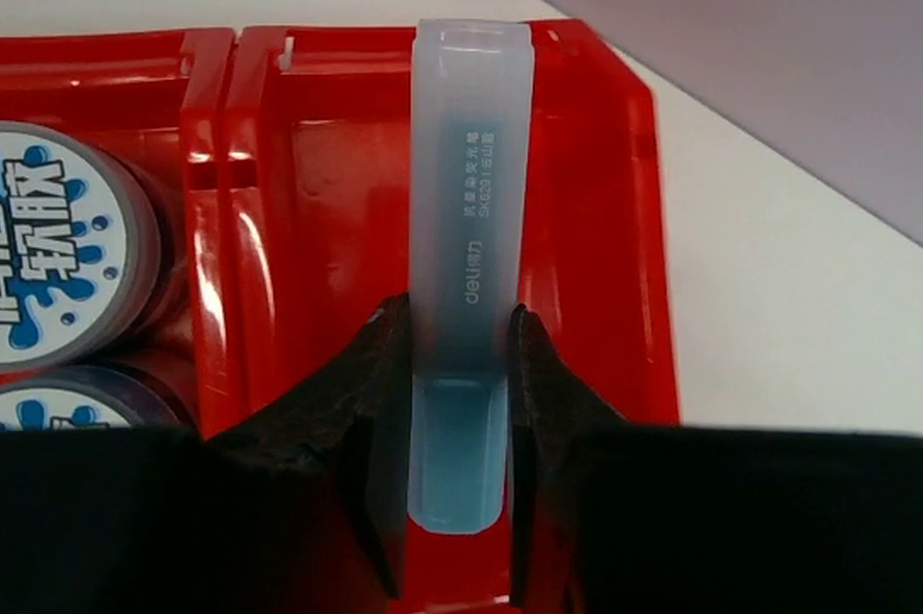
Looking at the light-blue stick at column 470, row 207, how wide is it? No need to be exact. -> around 2 cm
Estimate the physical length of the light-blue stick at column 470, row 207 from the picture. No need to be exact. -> around 11 cm
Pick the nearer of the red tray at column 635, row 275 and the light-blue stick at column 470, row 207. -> the light-blue stick
